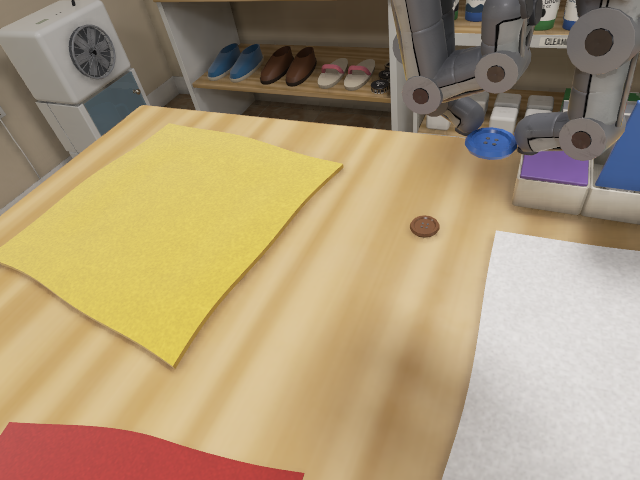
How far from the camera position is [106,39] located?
1787mm

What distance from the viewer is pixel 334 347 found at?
29.3 centimetres

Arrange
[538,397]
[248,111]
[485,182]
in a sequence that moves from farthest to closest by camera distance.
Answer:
[248,111]
[485,182]
[538,397]

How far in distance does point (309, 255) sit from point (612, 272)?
8.39 inches

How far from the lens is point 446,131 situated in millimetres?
1752

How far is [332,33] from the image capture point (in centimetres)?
207.2

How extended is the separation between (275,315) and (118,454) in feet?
0.415

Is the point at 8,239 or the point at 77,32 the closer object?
the point at 8,239

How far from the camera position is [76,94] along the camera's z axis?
171.5 cm

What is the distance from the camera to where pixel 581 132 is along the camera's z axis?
175 millimetres

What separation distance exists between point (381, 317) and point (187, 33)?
78.47 inches

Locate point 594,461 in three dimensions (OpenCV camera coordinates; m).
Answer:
(0.137, 0.111, 0.222)

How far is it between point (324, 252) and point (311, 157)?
128mm

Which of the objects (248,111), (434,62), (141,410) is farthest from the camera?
(248,111)

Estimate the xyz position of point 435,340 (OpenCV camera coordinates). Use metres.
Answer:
(0.075, 0.065, 0.287)

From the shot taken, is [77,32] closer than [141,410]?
No

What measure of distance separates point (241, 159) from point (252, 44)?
2033 mm

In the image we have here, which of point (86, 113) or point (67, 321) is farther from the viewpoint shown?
point (86, 113)

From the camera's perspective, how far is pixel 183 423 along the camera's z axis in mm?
271

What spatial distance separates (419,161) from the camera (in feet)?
1.385

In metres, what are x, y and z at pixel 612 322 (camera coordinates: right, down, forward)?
(0.180, 0.051, 0.273)

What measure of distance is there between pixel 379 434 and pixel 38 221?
0.379m

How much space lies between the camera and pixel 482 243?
33.9 cm
